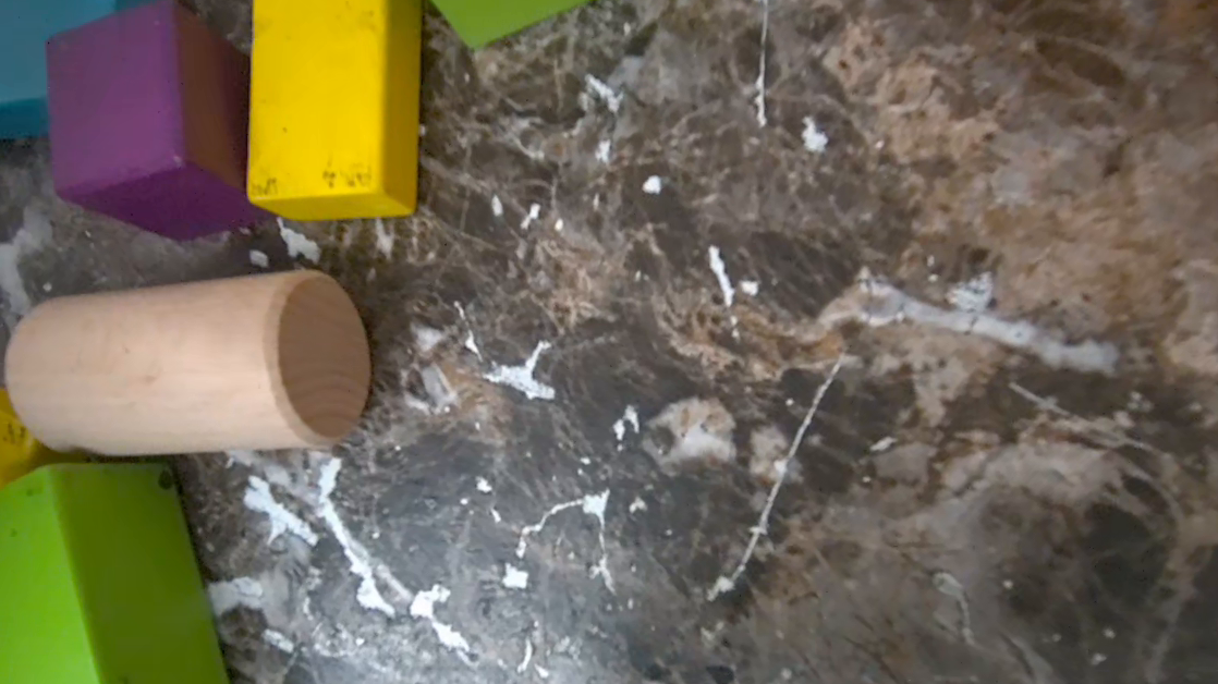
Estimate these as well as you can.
Input: To put the long yellow bar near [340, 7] at the wooden cylinder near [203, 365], which way in the frame must it move? Answer with up or down.
Output: Down.
Input: Horizontally in the photo, is the path from the long yellow bar to the purple cube near [144, 75] to the right or to the left?
Output: Left.
Input: If the robot picked up the purple cube near [144, 75], which way would it have to carry it in the image to reach the wooden cylinder, down or up?
Output: Down.
